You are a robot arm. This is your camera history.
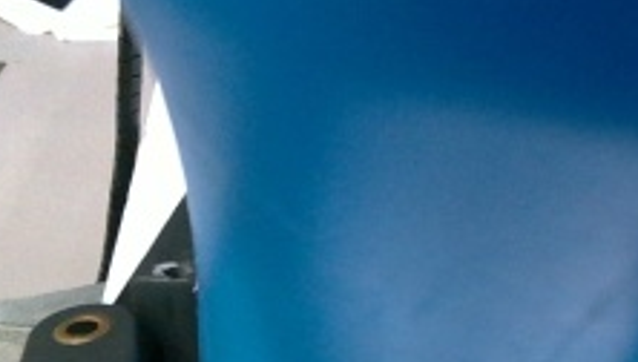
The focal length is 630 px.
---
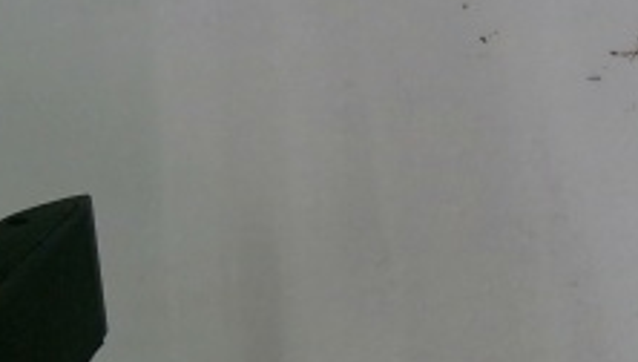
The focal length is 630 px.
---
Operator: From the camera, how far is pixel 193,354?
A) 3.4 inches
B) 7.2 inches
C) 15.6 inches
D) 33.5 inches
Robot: B) 7.2 inches
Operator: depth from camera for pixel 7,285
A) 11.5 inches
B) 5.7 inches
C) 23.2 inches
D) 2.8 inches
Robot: D) 2.8 inches
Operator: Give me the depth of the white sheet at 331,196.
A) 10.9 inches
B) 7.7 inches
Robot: B) 7.7 inches
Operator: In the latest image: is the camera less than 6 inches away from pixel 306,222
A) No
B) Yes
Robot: A) No
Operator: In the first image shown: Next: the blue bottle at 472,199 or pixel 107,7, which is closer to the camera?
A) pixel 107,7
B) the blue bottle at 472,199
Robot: B) the blue bottle at 472,199
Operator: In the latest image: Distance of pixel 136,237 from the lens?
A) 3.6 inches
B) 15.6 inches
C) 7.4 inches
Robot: C) 7.4 inches
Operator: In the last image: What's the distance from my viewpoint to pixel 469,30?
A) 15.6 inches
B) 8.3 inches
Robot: B) 8.3 inches
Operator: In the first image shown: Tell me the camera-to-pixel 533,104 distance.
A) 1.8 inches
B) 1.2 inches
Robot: A) 1.8 inches
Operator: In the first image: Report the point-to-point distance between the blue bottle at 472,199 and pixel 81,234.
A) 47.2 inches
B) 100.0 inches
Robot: A) 47.2 inches
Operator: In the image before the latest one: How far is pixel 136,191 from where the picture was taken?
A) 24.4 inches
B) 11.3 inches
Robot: B) 11.3 inches
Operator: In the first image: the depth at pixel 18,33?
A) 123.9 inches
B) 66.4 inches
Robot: B) 66.4 inches
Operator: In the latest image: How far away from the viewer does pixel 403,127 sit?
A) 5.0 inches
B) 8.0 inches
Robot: B) 8.0 inches
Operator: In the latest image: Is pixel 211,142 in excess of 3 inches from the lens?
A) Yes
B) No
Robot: A) Yes
